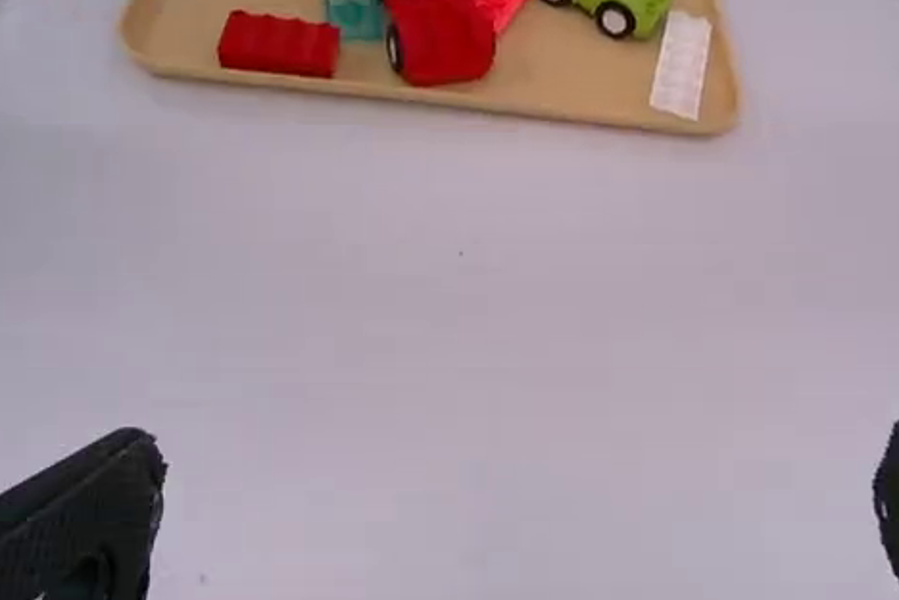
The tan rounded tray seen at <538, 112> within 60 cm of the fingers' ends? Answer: Yep.
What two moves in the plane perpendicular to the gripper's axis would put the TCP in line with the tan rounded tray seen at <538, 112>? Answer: 0.8 cm to the right and 8.3 cm down.
